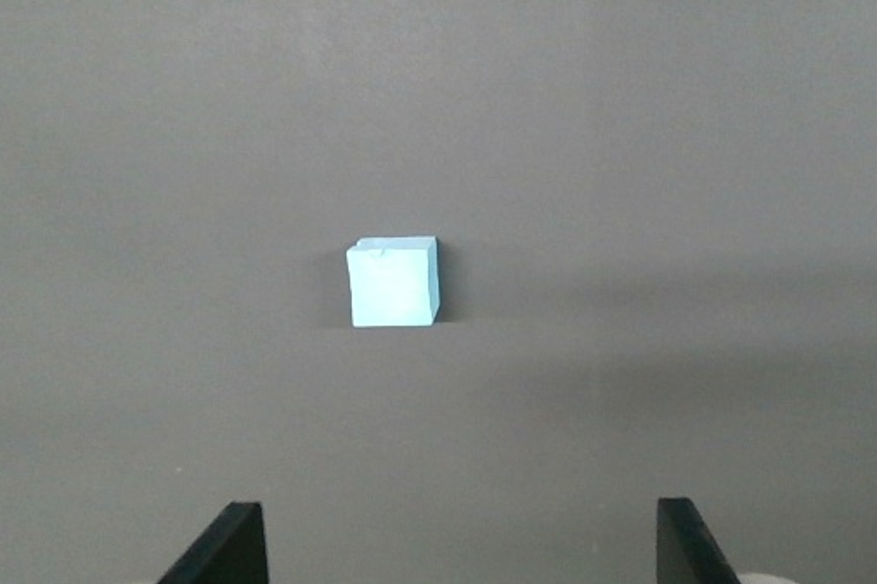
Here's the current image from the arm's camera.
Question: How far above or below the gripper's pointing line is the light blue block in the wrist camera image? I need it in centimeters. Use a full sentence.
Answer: Seen from the wrist camera, the light blue block sits off the gripper axis vertically, at 4.5 cm up.

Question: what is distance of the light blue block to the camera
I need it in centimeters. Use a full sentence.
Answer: Relative to the camera, the light blue block sits at a depth of 50.5 cm.

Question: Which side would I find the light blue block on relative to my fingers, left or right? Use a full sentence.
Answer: To center on the light blue block, the arm must translate left.

